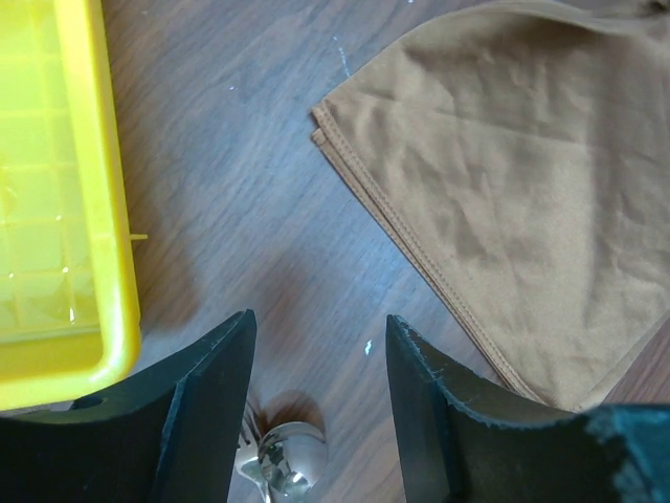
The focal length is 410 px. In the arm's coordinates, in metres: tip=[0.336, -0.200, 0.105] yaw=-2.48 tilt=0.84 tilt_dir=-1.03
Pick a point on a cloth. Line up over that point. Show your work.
Cloth: pixel (500, 138)
Spot straight below the gripper: (304, 294)
Gap right in the picture: about 0.123 m
Gap up in the picture: about 0.096 m
Picture right, in the arm's axes = (cos(yaw), sin(yaw)) = (cos(-2.48), sin(-2.48)) = (-0.789, -0.614)
Picture up, in the arm's axes = (-sin(yaw), cos(yaw)) = (0.614, -0.789)
Move = gap right * picture right + gap up * picture up = 0.123 * (-0.789, -0.614) + 0.096 * (0.614, -0.789) = (-0.038, -0.151) m
Target = tip + move = (0.336, -0.200) + (-0.038, -0.151) = (0.298, -0.351) m
Distance to move = sqrt((-0.038)^2 + (-0.151)^2) = 0.156 m
Already lined up (within 0.02 m)? 0.156 >= 0.02, so no
